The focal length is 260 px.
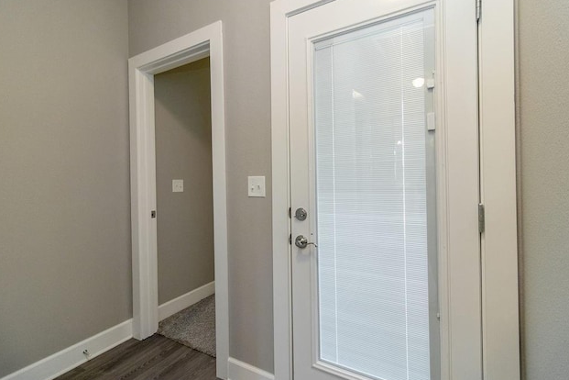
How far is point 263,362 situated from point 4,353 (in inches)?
59.3

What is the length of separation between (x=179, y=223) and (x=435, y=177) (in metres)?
2.26

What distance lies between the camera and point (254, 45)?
1481mm

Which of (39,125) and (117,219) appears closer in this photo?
(39,125)

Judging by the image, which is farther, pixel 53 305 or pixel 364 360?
pixel 53 305

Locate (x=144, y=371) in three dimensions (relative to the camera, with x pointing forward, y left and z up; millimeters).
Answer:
(1706, 936, -1205)

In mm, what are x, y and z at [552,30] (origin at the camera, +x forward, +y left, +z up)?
(737, -758, 450)

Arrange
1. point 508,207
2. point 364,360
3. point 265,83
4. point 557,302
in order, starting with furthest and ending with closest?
point 265,83, point 364,360, point 508,207, point 557,302

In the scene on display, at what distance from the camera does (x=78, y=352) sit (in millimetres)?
1786

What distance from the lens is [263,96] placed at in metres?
1.46

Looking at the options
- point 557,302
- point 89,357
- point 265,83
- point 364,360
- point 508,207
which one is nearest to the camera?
point 557,302

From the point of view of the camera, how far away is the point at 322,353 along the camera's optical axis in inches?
52.0

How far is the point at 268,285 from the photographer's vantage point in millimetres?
1472

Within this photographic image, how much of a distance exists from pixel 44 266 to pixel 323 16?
2241mm

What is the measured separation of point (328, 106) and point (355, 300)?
3.13ft

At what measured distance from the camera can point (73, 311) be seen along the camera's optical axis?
179cm

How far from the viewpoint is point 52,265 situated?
66.5 inches

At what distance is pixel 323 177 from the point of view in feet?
4.29

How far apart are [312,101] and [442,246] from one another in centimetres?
88

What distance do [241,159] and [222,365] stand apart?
130cm

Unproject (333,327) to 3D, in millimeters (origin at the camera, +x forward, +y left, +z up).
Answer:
(1301, -247, -689)

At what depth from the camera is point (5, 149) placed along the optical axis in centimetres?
149

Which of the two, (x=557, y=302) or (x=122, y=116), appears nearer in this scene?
(x=557, y=302)
